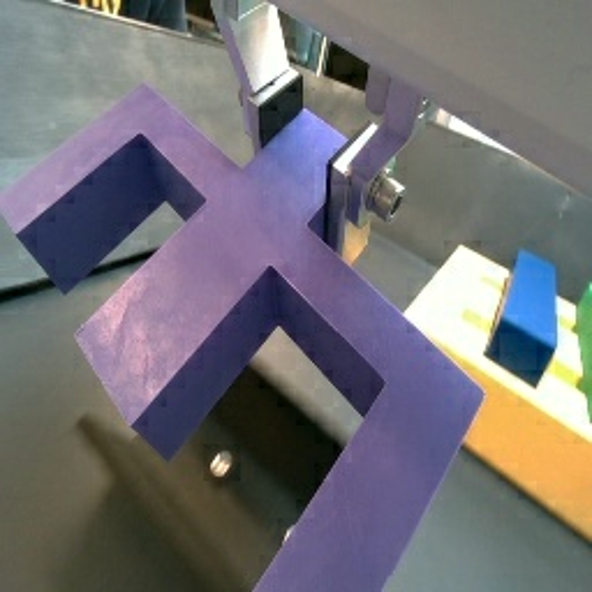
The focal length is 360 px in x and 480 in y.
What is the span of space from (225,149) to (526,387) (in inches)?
15.45

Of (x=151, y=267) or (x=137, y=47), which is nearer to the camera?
(x=151, y=267)

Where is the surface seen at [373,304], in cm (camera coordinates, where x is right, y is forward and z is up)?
(2.4, 10.5, -0.2)

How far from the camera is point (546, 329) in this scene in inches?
10.21

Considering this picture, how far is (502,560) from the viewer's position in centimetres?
21.7

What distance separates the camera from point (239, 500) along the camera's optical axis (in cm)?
19.7

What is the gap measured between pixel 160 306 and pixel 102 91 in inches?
13.27

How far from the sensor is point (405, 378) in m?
0.095

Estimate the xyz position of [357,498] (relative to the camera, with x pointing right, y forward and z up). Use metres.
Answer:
(0.016, 0.084, -0.035)

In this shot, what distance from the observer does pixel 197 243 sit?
0.116 metres

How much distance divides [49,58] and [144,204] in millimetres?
267

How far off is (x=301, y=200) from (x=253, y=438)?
14.8 centimetres

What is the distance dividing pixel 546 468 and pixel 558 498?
1.7cm

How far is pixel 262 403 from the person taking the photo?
259mm

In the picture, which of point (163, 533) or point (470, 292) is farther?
point (470, 292)

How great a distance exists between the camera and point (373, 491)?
8.4 centimetres

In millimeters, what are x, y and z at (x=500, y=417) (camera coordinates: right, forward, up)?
(152, 258, -66)

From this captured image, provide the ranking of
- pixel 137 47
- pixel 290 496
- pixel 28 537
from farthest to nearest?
pixel 137 47
pixel 290 496
pixel 28 537

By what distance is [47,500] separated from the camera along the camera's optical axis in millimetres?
178

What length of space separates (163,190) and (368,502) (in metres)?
0.125

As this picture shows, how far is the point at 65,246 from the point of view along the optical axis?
0.139m

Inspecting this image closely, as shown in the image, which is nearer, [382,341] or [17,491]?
[382,341]

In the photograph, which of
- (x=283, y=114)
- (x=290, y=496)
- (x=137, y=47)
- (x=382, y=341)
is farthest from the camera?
(x=137, y=47)
